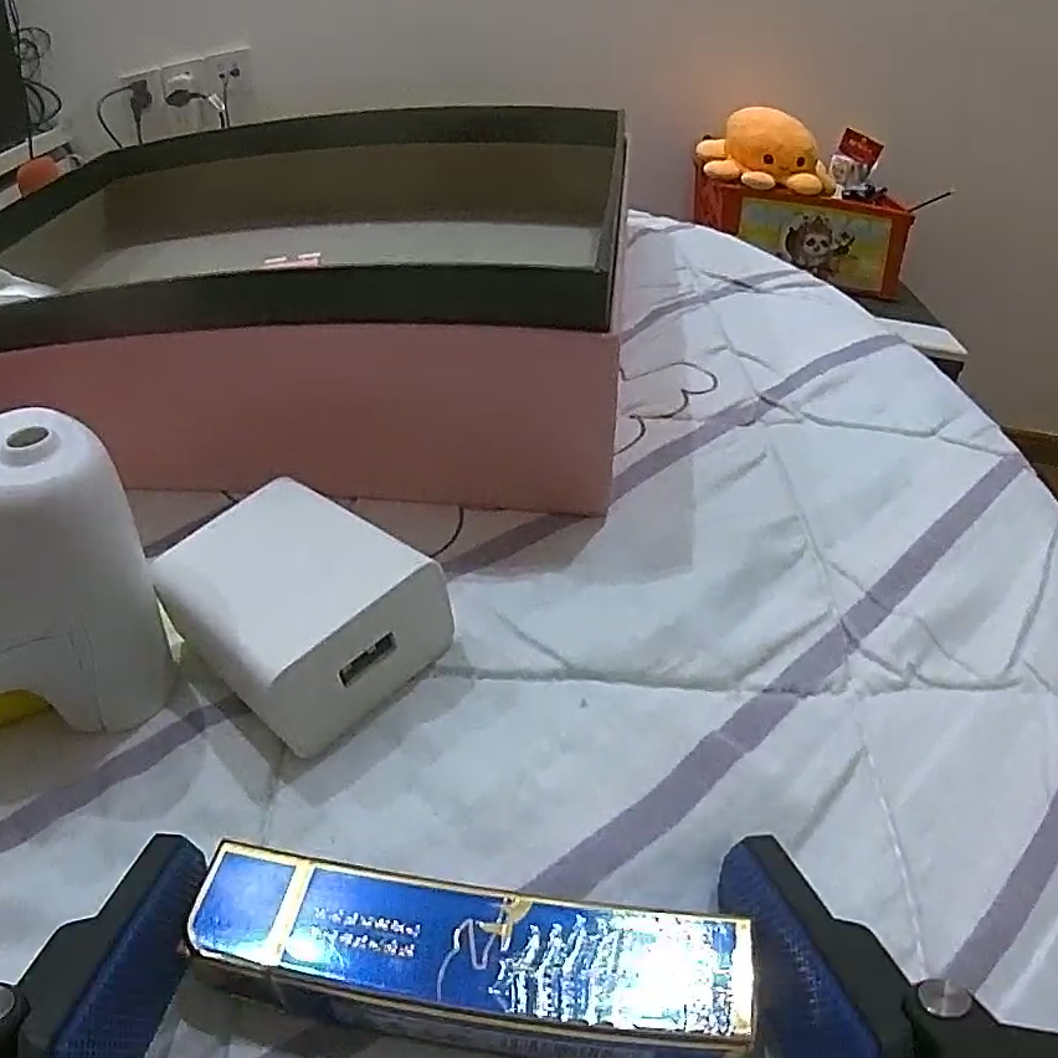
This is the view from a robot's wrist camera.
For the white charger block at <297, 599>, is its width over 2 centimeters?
Yes.
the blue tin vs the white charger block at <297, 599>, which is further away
Checking the blue tin against the white charger block at <297, 599>, the farther from the camera turns out to be the white charger block.
